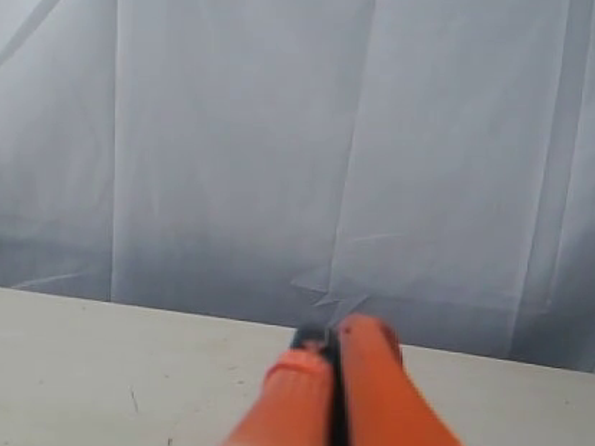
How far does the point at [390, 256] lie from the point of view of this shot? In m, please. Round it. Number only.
0.79
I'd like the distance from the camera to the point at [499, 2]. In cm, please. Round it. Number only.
65
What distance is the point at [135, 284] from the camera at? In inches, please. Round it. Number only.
33
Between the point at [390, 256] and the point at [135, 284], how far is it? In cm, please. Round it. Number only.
29
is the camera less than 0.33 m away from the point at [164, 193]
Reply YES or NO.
NO
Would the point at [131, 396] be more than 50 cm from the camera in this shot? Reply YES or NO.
YES
